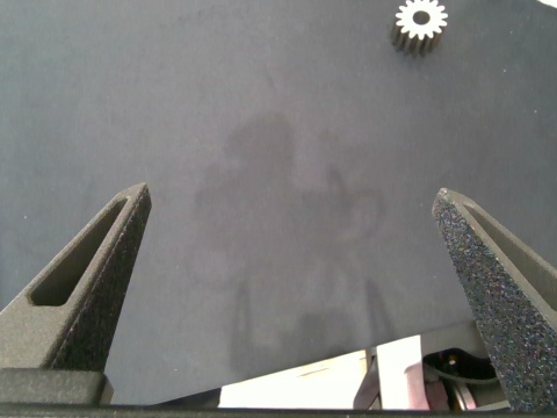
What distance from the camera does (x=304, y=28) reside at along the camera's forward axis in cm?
36.3

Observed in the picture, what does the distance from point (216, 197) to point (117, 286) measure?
24.2 cm

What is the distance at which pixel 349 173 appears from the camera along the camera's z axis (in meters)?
0.329

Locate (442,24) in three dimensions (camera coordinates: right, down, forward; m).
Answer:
(0.139, -0.156, 0.325)

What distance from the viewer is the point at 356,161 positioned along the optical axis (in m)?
0.331

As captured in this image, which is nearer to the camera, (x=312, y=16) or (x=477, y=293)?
(x=477, y=293)

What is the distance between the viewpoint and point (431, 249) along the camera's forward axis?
12.24 inches

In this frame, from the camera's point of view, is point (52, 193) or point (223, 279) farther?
point (52, 193)

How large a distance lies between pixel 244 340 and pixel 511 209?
242mm

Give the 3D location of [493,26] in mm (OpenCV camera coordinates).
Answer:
(195, -166, 349)

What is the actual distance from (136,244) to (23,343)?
0.045 m

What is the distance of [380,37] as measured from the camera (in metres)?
0.355

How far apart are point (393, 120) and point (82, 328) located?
12.40 inches

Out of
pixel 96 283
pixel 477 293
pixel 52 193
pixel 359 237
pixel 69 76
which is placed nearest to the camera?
pixel 96 283

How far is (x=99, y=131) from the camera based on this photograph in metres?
0.356

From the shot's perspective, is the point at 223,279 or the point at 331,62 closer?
the point at 223,279

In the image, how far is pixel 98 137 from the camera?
35.5 cm

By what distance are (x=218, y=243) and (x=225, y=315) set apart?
0.199 ft

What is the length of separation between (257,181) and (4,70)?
299 millimetres

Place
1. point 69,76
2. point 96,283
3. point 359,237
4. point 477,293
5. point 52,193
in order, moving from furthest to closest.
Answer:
point 69,76 > point 52,193 > point 359,237 > point 477,293 > point 96,283

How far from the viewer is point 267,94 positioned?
0.351 m

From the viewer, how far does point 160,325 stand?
0.313 meters

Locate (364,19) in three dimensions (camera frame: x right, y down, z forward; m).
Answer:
(0.082, -0.180, 0.360)
